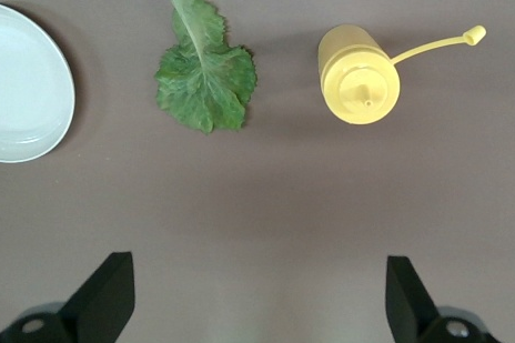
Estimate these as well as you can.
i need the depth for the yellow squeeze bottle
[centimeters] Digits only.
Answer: 33.3
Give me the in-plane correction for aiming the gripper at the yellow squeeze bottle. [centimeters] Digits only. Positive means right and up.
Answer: (+6.5, +6.0)
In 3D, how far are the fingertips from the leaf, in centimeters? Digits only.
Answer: 35.5
